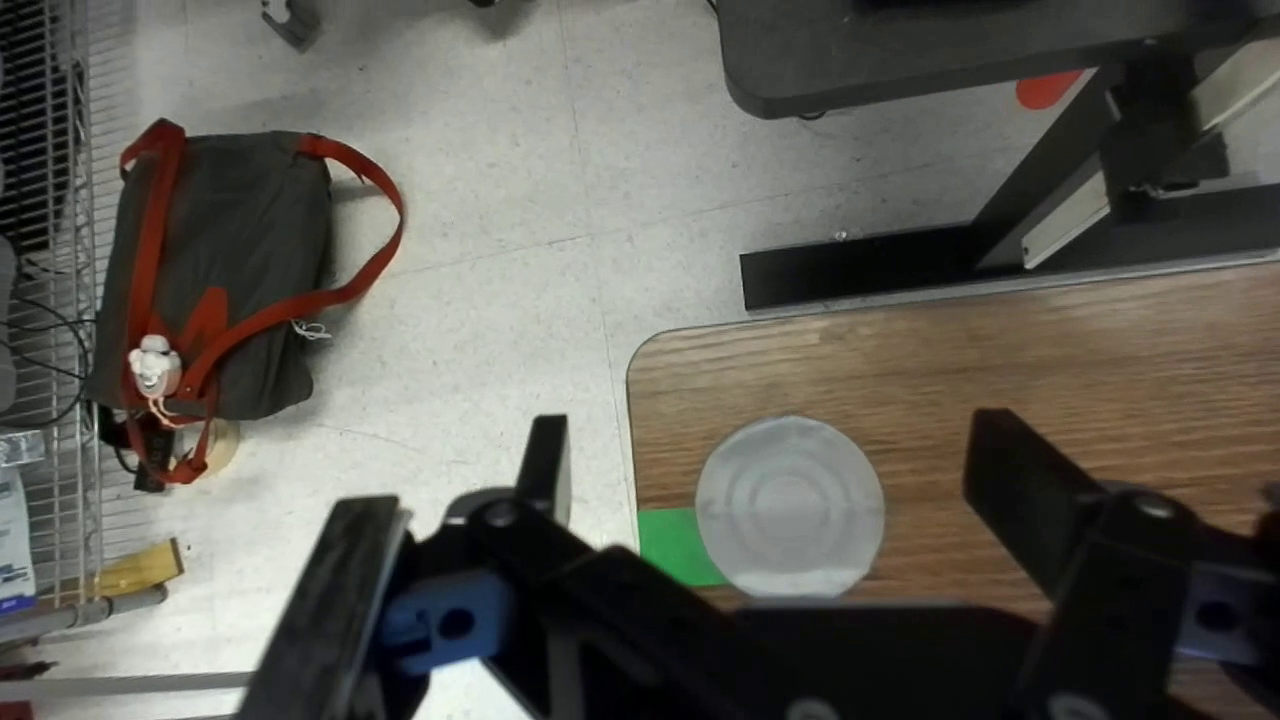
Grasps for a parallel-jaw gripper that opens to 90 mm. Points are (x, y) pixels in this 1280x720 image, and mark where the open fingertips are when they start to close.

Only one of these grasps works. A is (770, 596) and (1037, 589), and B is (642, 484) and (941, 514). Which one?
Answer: B

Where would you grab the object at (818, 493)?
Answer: [[669, 523], [907, 470]]

